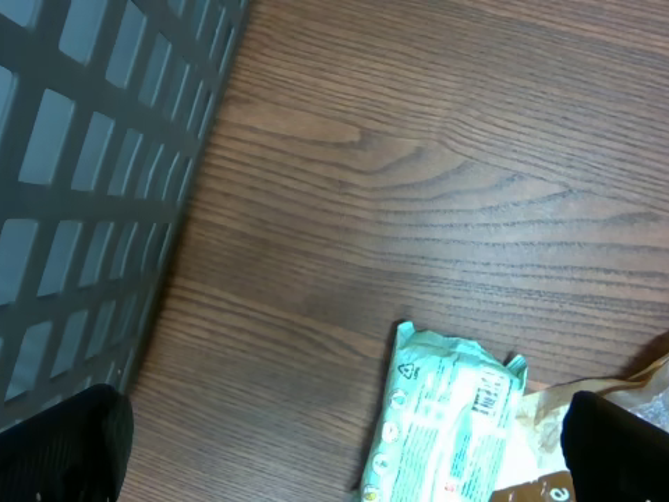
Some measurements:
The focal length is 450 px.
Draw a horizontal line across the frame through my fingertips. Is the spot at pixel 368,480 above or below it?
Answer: below
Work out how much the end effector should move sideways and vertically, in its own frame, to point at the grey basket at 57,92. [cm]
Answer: left 8 centimeters; up 6 centimeters
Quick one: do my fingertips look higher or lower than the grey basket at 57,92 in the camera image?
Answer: lower
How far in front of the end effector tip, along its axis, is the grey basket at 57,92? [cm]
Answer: about 6 centimeters
